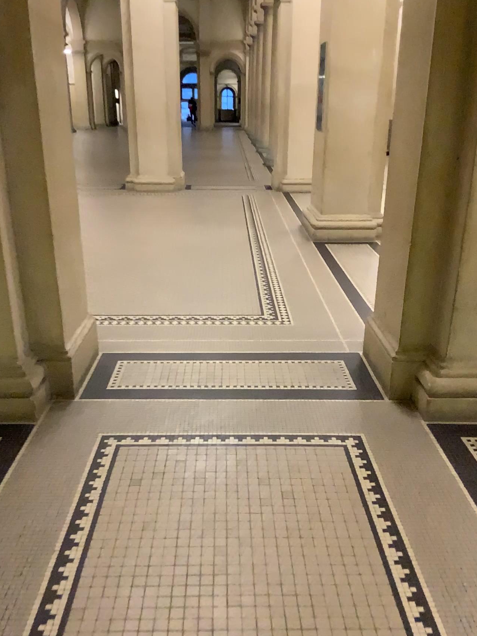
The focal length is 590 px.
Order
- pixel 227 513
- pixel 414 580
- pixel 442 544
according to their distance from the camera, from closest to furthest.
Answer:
pixel 414 580, pixel 442 544, pixel 227 513

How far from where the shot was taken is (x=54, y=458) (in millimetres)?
2573

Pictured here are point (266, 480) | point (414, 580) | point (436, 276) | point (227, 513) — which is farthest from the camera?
point (436, 276)

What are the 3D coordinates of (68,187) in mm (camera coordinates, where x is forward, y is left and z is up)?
(3164, 912, 700)

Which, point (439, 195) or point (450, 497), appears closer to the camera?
point (450, 497)

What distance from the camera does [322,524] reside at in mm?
2193

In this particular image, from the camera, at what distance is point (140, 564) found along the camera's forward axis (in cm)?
199

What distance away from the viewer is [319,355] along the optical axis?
369 centimetres

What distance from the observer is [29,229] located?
285 centimetres

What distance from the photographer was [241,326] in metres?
4.13

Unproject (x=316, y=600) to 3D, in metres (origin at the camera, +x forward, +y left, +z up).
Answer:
(1.86, -0.25, -0.89)

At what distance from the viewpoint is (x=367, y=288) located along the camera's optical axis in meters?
4.87

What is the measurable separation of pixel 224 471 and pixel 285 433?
16.8 inches

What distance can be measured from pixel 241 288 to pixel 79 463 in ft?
8.52

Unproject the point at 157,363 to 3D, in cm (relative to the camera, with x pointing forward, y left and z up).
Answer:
(353, 48, -27)

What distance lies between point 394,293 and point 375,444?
0.79 m

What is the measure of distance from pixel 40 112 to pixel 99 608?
214 centimetres

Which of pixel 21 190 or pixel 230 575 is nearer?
pixel 230 575

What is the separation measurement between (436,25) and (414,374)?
1629 millimetres

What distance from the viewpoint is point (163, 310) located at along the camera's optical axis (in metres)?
4.42

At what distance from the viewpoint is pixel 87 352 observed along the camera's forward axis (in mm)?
3563

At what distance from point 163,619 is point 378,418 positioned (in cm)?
154
